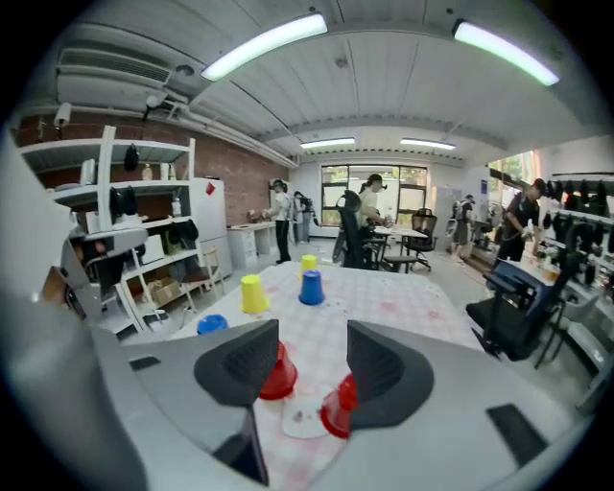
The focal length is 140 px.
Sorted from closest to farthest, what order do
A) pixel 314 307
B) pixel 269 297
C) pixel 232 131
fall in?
pixel 314 307, pixel 269 297, pixel 232 131

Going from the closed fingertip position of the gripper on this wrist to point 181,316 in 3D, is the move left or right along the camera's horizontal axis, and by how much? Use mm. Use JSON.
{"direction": "left", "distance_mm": 1389}

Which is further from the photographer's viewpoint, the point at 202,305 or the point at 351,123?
the point at 351,123

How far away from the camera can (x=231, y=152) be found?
2456 mm

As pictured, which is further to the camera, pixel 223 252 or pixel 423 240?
pixel 423 240

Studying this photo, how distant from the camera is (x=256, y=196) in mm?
3408

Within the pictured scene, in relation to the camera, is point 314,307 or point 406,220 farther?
point 406,220

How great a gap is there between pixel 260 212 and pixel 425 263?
12.988ft

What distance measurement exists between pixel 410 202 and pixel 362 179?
1664 millimetres

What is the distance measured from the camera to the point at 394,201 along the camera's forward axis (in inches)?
157.95

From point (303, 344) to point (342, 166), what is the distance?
4929 mm

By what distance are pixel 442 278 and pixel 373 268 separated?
1987 mm

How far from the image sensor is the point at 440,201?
10.335 feet

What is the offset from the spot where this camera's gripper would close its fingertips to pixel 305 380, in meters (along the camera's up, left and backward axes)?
(-0.141, -0.001, -0.068)

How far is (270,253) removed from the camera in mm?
3393

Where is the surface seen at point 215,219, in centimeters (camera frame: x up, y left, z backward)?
(44.1, 133.6, -182.3)

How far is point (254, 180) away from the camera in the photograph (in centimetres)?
327.0

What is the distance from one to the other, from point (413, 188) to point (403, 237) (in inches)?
111.93

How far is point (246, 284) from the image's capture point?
1.038 feet

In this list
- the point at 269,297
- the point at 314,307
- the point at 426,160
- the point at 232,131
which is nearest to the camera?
the point at 314,307

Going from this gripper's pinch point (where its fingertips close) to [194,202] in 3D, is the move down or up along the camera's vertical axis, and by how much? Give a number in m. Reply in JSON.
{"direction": "up", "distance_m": 0.641}

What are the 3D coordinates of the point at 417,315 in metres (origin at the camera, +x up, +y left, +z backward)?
(-0.159, -0.260, -0.286)

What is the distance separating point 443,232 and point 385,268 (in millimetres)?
3786

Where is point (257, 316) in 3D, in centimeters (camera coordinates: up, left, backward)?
(-15.8, 12.3, -31.5)

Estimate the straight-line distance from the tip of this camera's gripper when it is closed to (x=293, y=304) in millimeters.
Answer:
275

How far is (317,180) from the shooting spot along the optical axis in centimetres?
450.0

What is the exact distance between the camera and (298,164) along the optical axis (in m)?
4.396
